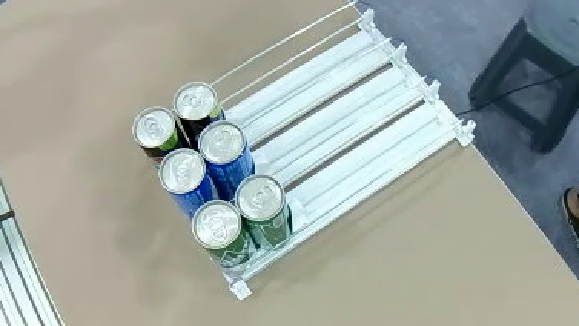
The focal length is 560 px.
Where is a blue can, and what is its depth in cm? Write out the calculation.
Position in the image: (224, 149)
Opposite edges: (208, 167), (249, 151)
Apparent size = √((249 - 208)² + (167 - 151)²) = 44 px
Real size ≈ 4.8 cm
Distance = focal length × real size / apparent size = 560 × 4.8 / 44 = 61.1 cm
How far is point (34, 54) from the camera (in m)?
0.78
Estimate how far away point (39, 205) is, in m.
0.70
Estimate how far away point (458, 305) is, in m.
0.68
